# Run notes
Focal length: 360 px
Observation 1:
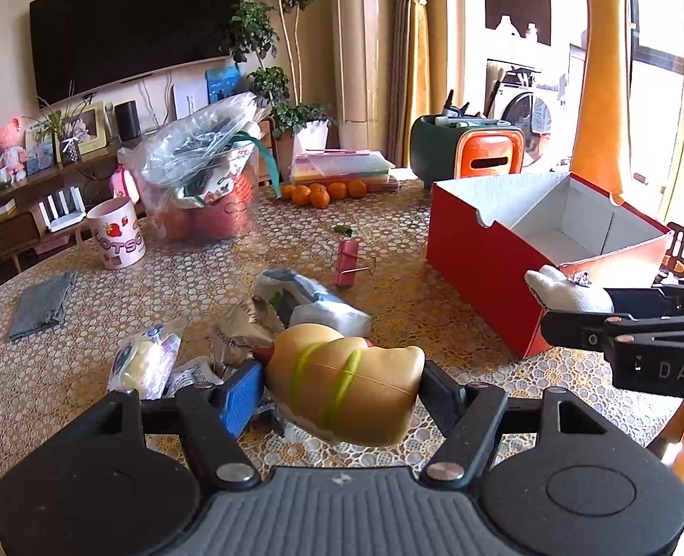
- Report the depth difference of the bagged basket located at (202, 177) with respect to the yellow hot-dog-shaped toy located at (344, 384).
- 0.375m
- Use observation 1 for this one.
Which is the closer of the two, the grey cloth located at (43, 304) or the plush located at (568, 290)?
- The plush
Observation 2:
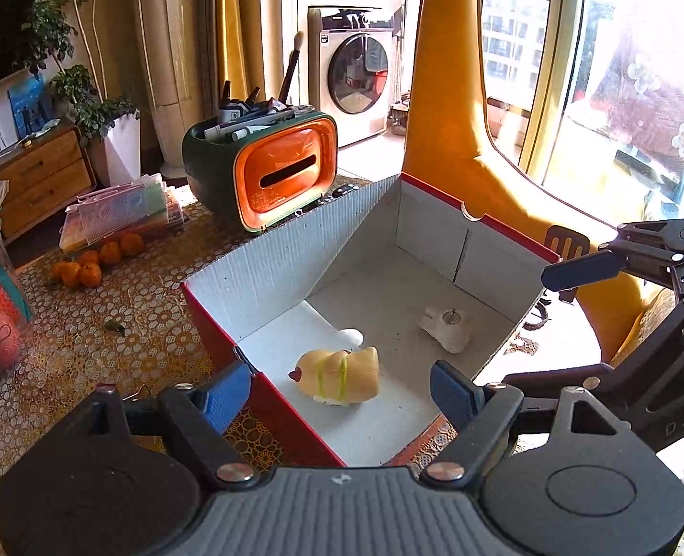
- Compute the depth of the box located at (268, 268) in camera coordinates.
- 0.338m
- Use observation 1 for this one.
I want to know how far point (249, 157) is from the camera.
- 0.538m
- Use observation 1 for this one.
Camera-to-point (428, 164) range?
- 0.625m
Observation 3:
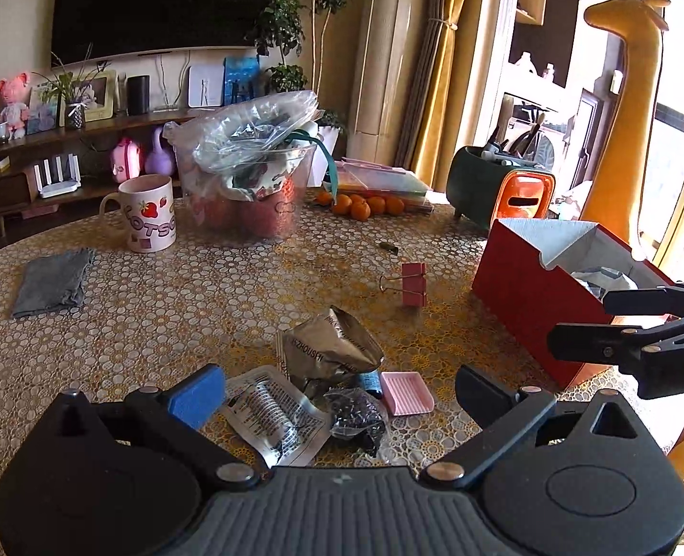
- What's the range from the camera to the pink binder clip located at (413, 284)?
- 0.420m
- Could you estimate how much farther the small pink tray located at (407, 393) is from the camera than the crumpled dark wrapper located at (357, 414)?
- 0.054m
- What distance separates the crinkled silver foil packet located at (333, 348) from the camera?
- 0.293m
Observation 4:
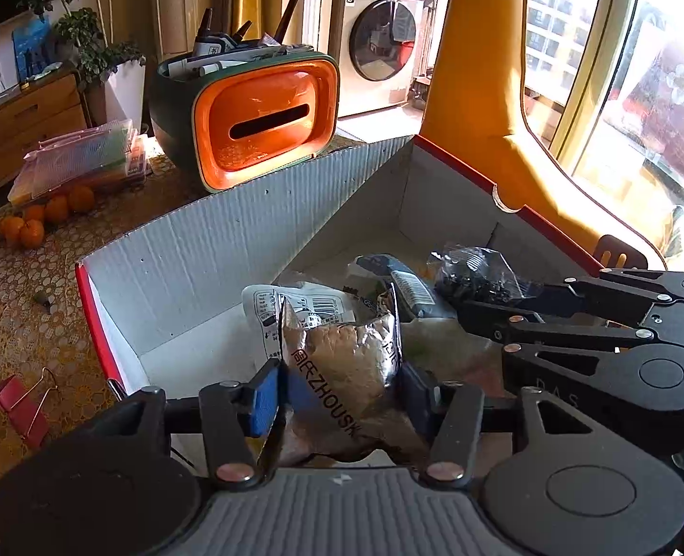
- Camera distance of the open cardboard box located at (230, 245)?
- 0.242m
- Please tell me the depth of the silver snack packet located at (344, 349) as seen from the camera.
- 0.127m
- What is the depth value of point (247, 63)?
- 0.295m
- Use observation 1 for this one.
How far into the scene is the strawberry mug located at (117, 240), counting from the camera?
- 0.468m
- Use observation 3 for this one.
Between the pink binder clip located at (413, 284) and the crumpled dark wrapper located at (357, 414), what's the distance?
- 0.203m
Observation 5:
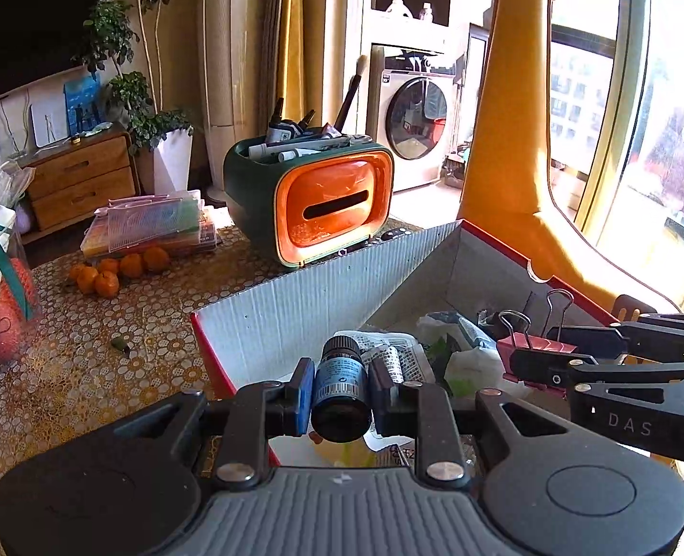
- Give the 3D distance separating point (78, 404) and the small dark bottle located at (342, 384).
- 0.313m
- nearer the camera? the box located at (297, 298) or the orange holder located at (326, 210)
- The box
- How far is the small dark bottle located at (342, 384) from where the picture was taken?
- 0.118m
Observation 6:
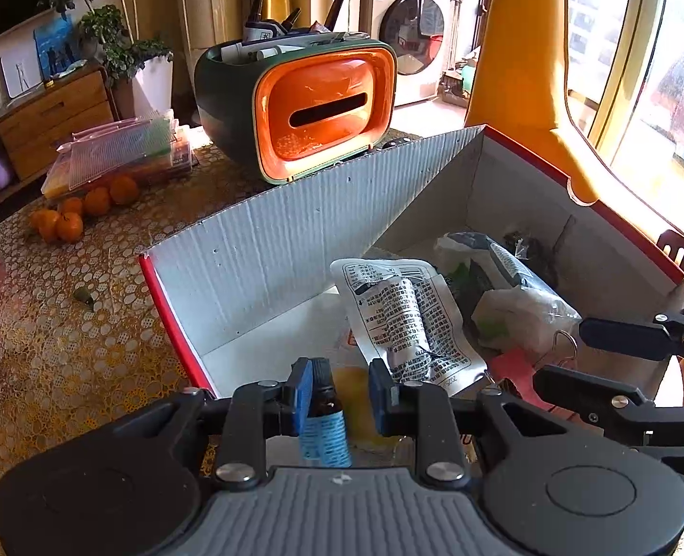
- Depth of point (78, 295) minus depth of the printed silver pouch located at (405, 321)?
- 0.079m
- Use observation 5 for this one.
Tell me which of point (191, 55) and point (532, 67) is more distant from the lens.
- Point (191, 55)
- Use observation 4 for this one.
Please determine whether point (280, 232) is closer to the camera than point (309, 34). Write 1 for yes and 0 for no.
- 1
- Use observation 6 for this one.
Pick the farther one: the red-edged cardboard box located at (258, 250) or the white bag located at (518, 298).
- The red-edged cardboard box
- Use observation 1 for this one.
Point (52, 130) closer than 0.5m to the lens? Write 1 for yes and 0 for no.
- 0
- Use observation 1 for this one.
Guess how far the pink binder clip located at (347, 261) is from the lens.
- 0.415m
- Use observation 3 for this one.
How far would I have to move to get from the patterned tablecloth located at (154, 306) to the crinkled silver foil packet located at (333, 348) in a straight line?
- 0.226m
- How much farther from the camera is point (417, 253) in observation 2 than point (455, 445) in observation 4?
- 0.387m
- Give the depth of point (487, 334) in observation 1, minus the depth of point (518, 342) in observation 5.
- 0.170m
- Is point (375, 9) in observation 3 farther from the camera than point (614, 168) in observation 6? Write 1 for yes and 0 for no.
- 1
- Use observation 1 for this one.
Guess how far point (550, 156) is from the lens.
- 2.085m
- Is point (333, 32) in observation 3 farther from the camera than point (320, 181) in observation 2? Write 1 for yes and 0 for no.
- 1
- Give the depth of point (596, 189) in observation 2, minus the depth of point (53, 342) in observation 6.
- 1.440m
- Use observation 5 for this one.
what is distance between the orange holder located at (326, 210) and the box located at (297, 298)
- 0.178m
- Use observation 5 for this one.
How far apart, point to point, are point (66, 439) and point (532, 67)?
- 0.832m
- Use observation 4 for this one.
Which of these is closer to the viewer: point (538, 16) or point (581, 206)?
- Point (581, 206)
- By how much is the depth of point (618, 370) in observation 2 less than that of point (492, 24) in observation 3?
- 1.239m
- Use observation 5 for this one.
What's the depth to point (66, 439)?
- 0.234m
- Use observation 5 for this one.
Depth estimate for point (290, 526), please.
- 0.046m
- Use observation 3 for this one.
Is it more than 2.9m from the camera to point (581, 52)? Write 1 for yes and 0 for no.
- 0
